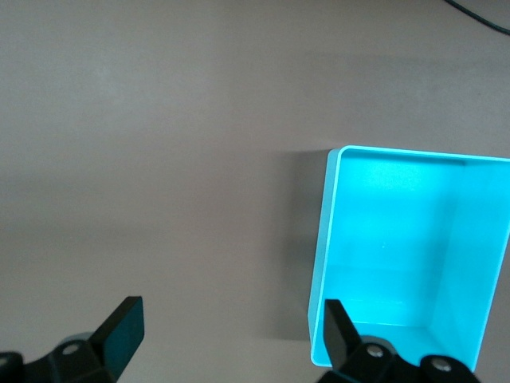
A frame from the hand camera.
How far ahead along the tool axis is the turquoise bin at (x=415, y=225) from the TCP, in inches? 13.5
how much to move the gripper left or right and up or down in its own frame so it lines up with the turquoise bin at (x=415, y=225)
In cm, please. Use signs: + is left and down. (-27.8, 3.5)
